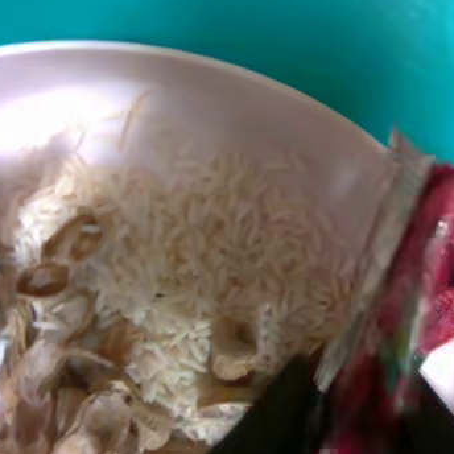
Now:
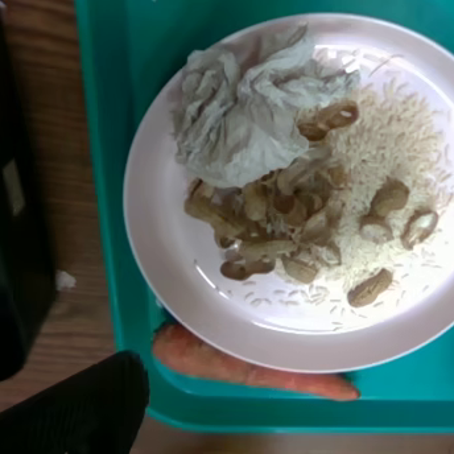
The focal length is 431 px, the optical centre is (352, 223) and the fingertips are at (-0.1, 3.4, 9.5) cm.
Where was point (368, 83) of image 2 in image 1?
[125, 159]
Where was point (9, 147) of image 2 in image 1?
out of view
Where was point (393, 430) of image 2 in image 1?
out of view
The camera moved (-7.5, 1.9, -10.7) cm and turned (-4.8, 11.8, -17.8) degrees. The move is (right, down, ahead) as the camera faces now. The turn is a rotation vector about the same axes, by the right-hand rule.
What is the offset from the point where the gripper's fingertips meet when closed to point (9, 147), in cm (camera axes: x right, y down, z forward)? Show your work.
Same point in image 1: out of view, so can't triangulate
Depth ≈ 17.9 cm
Right of the camera ≈ -14.5 cm
Down from the camera ≈ -3.2 cm
From the fingertips = (right, down, depth) − fingertips = (-14.5, -3.2, 17.9) − (-0.1, 3.4, 9.5) = (-14.4, -6.6, 8.4) cm
Between the fingers? no
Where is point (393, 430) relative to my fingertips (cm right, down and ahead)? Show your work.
Same point in image 1: out of view, so can't triangulate
Depth ≈ 28.9 cm
Right of the camera ≈ 2.8 cm
Down from the camera ≈ 14.1 cm
From the fingertips = (right, down, depth) − fingertips = (2.8, 14.1, 28.9) − (-0.1, 3.4, 9.5) = (2.9, 10.7, 19.4) cm
Between the fingers? no
